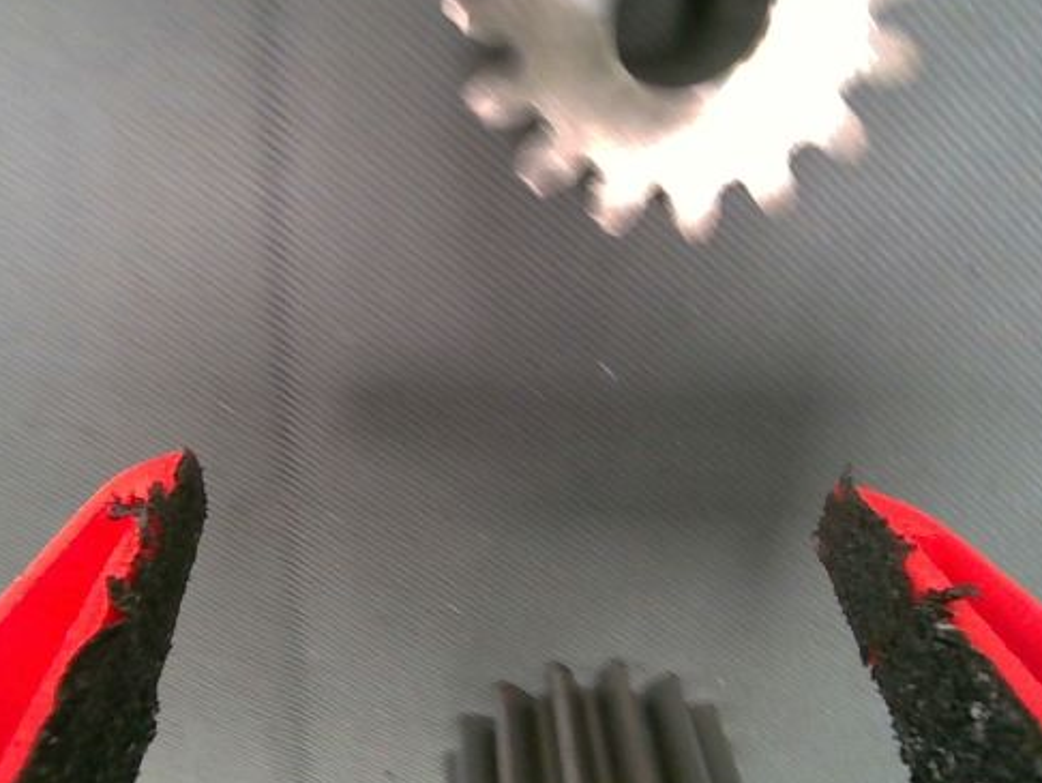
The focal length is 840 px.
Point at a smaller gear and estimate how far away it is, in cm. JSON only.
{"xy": [594, 732], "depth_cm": 14.6}
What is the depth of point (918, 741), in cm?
7.7
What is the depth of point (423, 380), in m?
0.13
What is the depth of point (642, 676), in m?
0.16
